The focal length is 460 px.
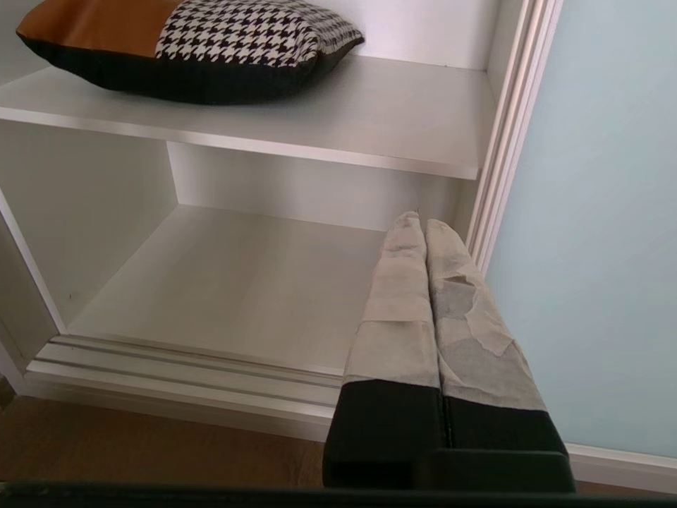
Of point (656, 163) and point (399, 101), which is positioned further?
point (399, 101)

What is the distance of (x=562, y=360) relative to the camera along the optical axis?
2.023ft

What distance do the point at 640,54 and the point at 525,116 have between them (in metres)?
0.11

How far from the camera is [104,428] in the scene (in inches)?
33.78

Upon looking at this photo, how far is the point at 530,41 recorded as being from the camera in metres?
0.37

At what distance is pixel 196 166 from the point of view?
121.2 cm

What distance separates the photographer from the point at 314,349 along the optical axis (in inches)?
35.81

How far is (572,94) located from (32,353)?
97.7cm

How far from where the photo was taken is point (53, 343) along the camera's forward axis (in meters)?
0.91

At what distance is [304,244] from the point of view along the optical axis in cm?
116.8

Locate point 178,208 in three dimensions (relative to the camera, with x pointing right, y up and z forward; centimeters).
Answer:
(-43.1, 12.3, 126.9)

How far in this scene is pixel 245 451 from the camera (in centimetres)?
82.5

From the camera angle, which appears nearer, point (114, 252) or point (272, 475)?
point (272, 475)

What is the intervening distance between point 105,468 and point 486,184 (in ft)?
2.55

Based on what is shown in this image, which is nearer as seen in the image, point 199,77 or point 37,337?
point 199,77

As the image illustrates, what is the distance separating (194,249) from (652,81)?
3.258 ft

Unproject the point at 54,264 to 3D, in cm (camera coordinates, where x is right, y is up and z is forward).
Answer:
(-52.3, -2.0, 88.1)
